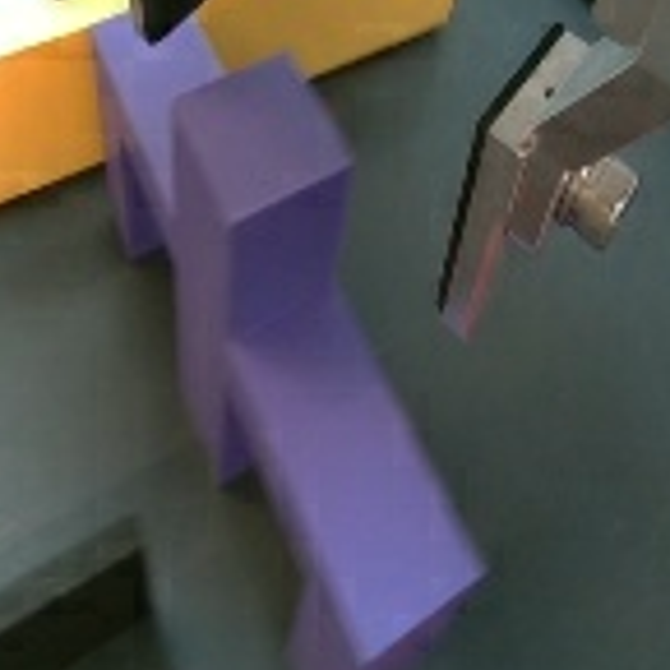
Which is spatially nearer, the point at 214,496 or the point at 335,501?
the point at 335,501

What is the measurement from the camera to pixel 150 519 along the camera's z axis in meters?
0.22

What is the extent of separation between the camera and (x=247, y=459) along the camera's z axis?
22.5 cm

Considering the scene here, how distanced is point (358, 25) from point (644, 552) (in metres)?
0.18

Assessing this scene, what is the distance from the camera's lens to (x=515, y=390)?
260 millimetres

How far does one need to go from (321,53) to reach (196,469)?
0.471ft

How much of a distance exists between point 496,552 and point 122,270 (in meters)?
0.14

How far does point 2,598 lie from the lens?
15.6 centimetres

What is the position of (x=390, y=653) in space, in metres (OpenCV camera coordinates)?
(0.011, 0.051, 0.158)

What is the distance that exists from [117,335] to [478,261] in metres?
0.15

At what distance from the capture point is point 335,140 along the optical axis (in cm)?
15.7

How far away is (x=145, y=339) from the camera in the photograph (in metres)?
0.24

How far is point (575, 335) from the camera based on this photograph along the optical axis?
0.27 metres

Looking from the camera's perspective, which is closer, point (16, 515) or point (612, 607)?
point (16, 515)

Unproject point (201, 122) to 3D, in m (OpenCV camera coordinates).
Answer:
(-0.029, -0.035, 0.153)

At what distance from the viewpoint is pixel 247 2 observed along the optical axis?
0.26 m

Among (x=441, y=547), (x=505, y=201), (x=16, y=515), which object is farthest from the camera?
(x=16, y=515)

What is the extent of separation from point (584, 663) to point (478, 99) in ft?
0.58

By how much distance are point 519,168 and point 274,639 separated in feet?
0.45

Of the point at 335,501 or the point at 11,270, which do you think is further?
the point at 11,270

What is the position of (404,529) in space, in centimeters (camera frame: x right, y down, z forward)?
(1.5, 3.1, 16.0)

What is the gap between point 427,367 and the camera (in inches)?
10.17

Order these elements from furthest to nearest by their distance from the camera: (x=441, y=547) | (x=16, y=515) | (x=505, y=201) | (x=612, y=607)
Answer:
(x=612, y=607), (x=16, y=515), (x=441, y=547), (x=505, y=201)
